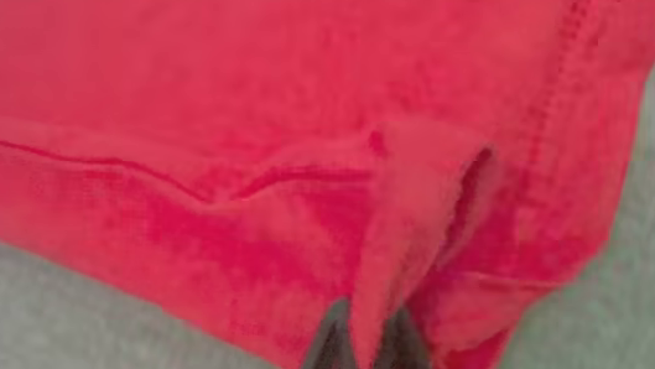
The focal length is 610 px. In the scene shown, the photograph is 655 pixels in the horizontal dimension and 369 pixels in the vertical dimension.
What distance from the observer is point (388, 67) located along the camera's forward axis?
0.139 metres

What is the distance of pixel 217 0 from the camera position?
0.162 m

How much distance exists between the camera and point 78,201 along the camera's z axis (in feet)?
0.482

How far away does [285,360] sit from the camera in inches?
4.71

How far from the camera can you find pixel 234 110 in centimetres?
14.5

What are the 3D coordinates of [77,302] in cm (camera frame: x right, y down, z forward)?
(-5.7, 2.7, 14.3)

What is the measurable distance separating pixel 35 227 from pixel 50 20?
0.060 meters

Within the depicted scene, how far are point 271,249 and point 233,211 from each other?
1.2 centimetres

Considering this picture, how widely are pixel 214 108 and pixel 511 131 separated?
69mm

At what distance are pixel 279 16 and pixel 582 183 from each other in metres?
0.083

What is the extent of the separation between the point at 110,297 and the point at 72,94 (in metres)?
0.055

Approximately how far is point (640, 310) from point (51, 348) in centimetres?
12.3

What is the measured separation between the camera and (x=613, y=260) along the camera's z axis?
0.368 feet

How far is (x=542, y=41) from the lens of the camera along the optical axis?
12.6 cm

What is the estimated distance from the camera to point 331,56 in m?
0.145

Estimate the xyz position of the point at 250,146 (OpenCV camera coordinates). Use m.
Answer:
(-0.017, -0.008, 0.139)

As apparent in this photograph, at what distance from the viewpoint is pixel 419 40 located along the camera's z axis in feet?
0.457

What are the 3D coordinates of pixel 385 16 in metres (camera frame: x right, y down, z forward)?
(0.014, -0.039, 0.145)
